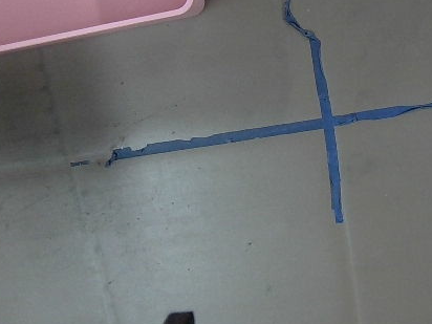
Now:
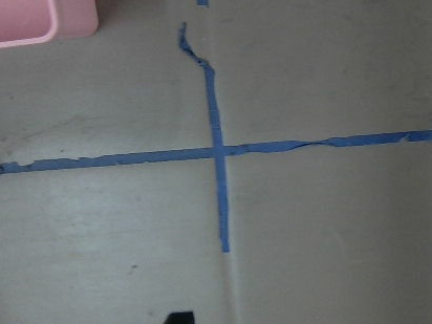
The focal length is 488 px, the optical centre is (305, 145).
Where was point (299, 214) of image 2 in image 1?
[410, 179]
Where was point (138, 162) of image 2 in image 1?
[249, 138]
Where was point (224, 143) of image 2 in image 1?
[333, 113]
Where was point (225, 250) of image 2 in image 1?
[339, 220]
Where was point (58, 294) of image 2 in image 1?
[175, 277]
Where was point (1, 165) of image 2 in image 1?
[114, 151]
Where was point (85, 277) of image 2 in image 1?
[201, 258]
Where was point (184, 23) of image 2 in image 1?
out of view
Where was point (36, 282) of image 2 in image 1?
[153, 267]
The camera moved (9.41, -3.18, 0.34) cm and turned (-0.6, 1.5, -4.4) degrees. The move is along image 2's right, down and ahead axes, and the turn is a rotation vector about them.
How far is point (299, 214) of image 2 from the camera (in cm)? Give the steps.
Same point in image 1: (410, 179)
Lens distortion: small
Without the rotation = (410, 179) rotated by (0.6, -1.5, 4.4) degrees = (394, 181)
Disparity in x = 394 - 299 = 95 px
Pixels from centre = 394 - 305 = 89 px
Depth = (focal length · move right - pixels from centre · move ahead) / disparity = (488 · 9.41 - 89 · 0.34) / 95 = (4592.08 - 30.26) / 95 = 4561.82 / 95 = 48.0 cm
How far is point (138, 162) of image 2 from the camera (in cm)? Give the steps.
Same point in image 1: (249, 138)
Lens distortion: small
Without the rotation = (249, 138) rotated by (0.6, -1.5, 4.4) degrees = (237, 128)
Disparity in x = 237 - 138 = 99 px
Pixels from centre = 237 - 305 = -68 px
Depth = (focal length · move right - pixels from centre · move ahead) / disparity = (488 · 9.41 - (-68) · 0.34) / 99 = (4592.08 - (-23.12)) / 99 = 4615.2 / 99 = 46.6 cm
